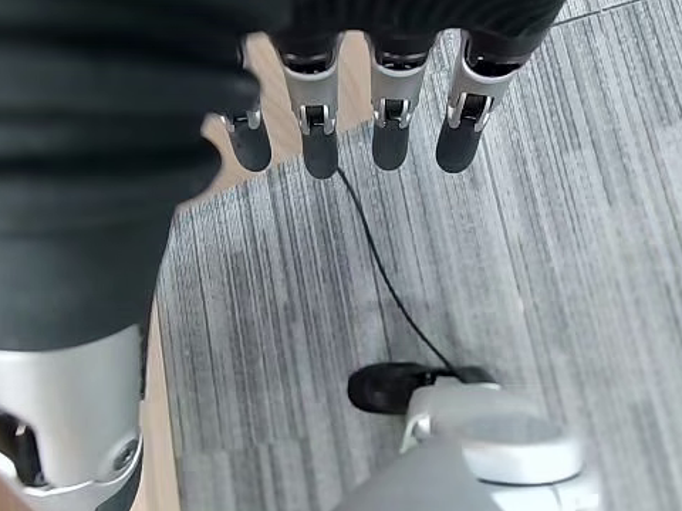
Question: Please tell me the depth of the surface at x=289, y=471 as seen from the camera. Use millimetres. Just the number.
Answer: 608

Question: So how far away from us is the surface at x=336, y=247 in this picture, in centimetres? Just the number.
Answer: 64.1

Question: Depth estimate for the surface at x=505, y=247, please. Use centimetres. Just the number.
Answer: 59.8

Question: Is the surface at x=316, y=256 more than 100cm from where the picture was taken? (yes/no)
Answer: No

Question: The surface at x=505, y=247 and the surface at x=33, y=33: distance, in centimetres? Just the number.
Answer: 60.9

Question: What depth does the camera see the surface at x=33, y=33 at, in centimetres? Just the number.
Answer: 3.6

